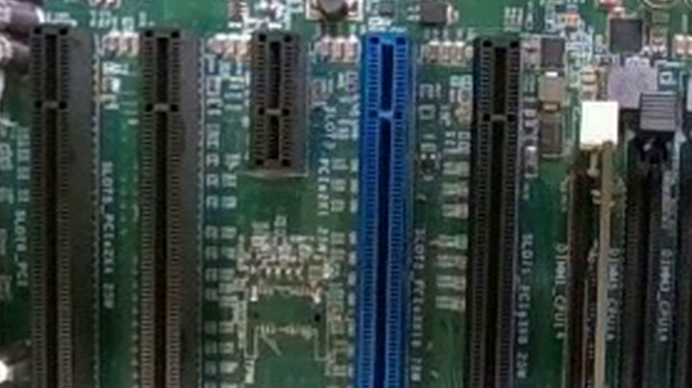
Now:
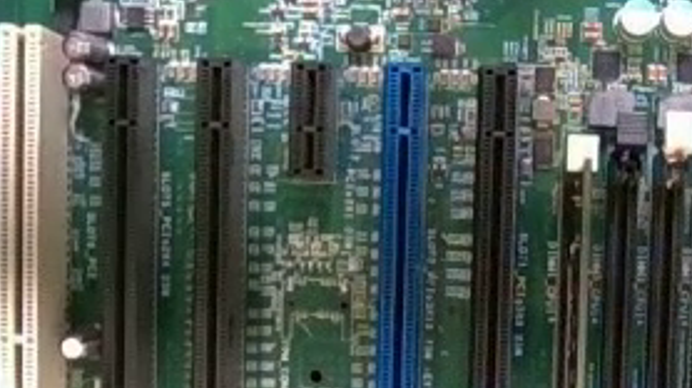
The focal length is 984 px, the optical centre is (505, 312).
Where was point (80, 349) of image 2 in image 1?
[6, 372]
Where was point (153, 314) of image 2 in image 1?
[93, 329]
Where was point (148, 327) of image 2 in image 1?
[87, 343]
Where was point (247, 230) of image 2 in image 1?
[203, 230]
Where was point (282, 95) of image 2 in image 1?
[243, 72]
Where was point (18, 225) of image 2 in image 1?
out of view
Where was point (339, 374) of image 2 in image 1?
out of view
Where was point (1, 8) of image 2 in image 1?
out of view
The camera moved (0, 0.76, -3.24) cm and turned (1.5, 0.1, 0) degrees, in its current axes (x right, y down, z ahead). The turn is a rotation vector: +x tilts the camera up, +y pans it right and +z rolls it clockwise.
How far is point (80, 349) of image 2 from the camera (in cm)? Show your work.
Match in image 1: (6, 372)
Lens distortion: small
Corrected for the turn = (6, 372) rotated by (-1.5, -0.1, 0) degrees = (3, 398)
Disparity in x = 3 - 80 = -77 px
Pixels from centre = 3 - 505 = -502 px
Depth = (focal length · move right - pixels from centre · move ahead) / disparity = (984 · 0 - (-502) · (-3.24)) / (-77) = (0 - 1626.48) / (-77) = -1626.48 / (-77) = 21.1 cm
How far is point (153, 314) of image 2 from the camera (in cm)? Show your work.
Match in image 1: (93, 329)
Lens distortion: small
Corrected for the turn = (93, 329) rotated by (-1.5, -0.1, 0) degrees = (91, 355)
Disparity in x = 91 - 153 = -62 px
Pixels from centre = 91 - 505 = -414 px
Depth = (focal length · move right - pixels from centre · move ahead) / disparity = (984 · 0 - (-414) · (-3.24)) / (-62) = (0 - 1341.36) / (-62) = -1341.36 / (-62) = 21.6 cm
